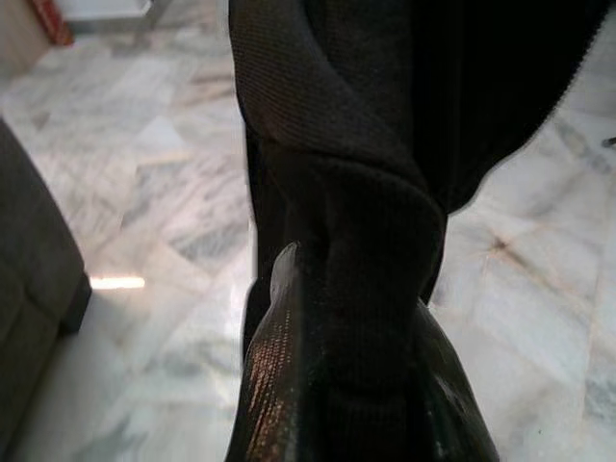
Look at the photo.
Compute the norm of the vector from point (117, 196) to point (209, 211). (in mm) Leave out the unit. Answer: 282
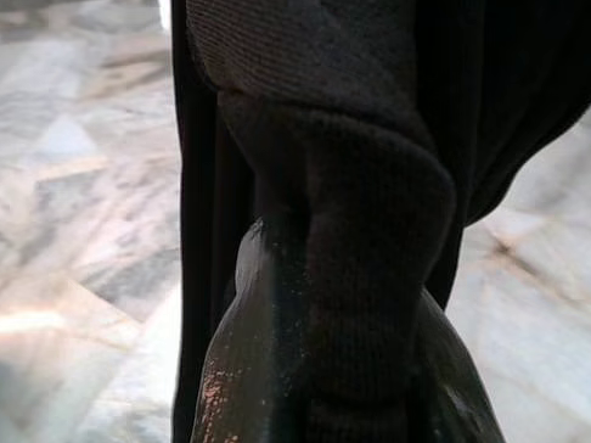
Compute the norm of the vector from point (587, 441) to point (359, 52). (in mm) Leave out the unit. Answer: 887
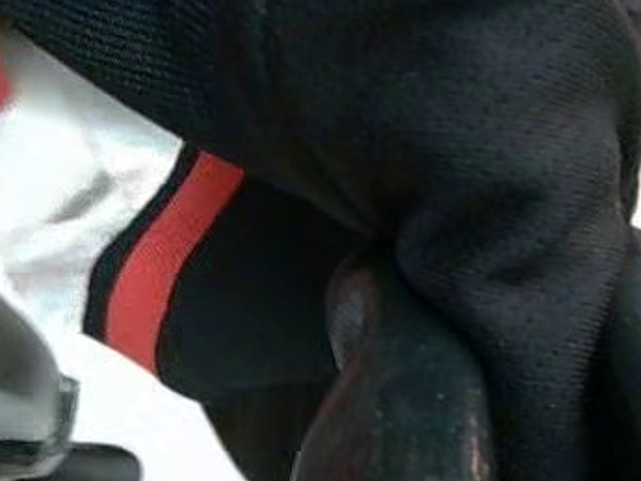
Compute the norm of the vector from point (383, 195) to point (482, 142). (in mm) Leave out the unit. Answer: 13
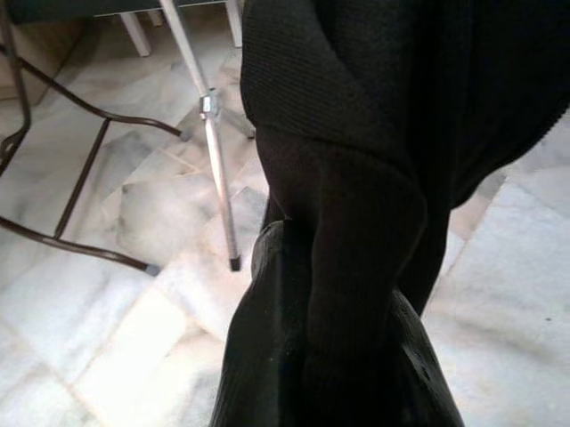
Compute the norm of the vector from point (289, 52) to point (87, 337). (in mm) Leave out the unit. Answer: 932
